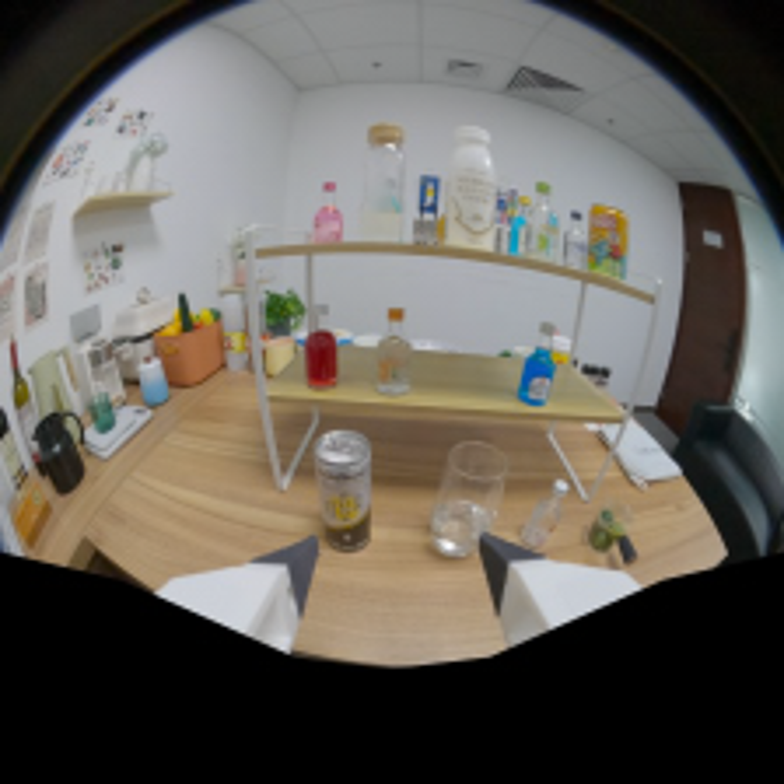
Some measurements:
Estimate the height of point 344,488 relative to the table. Its height is 114 mm.
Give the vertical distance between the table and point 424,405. It's 157 mm up.
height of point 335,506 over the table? Its height is 87 mm.
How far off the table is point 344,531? It's 46 mm up.
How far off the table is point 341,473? It's 133 mm up.
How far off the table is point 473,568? It's 0 mm up.
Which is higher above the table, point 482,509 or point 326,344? Point 326,344 is higher.
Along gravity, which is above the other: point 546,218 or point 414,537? Point 546,218 is higher.
